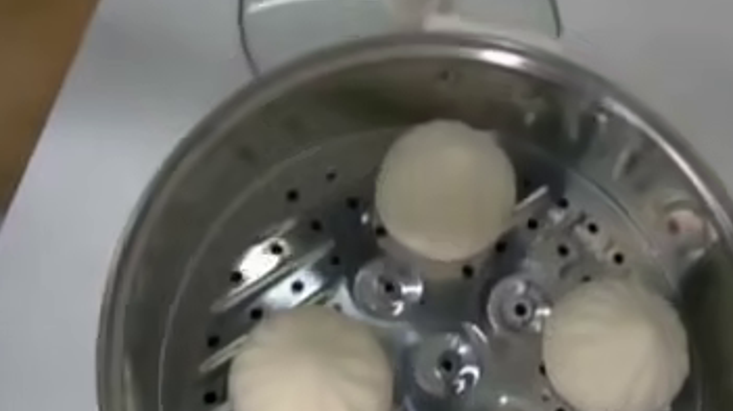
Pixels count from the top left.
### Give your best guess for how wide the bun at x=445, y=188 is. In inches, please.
~2.9 in

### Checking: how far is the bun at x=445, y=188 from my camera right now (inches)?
~13.6 in

